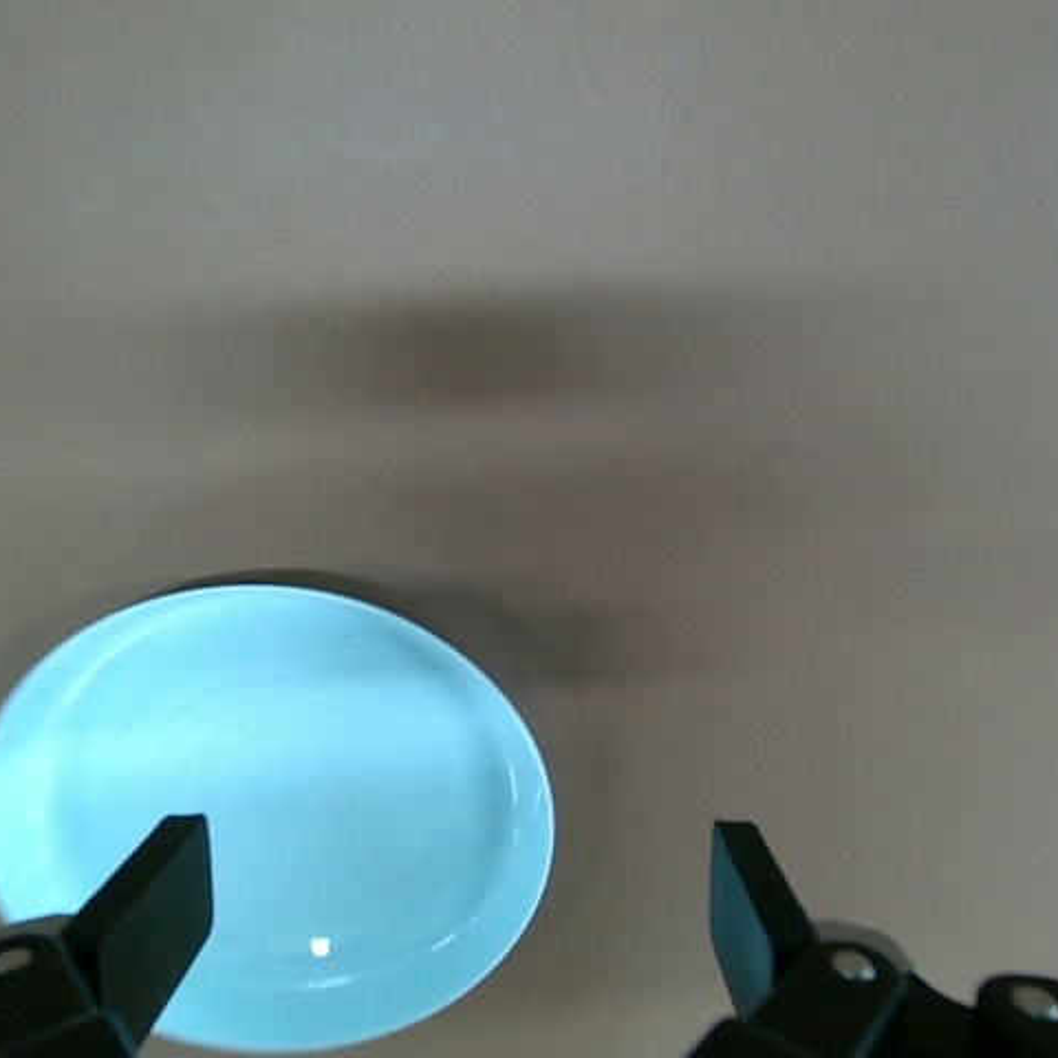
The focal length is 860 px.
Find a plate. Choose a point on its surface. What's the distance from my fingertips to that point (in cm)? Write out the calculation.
Where the fingertips would meet: pixel (469, 842), depth ≈ 16.4 cm
Plate: pixel (366, 776), depth ≈ 29.2 cm
Ahead = object depth - fingertip depth = 29.2 - 16.4 = 12.8 cm
Right of the fingertips ≈ -4.4 cm
Down from the fingertips ≈ 2.4 cm
Distance = √(ahead² + right² + down²) = √(12.8² + (-4.4)² + 2.4²) = 13.7 cm
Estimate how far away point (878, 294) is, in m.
0.25
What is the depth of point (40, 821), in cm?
28.7
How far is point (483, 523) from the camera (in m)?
0.27
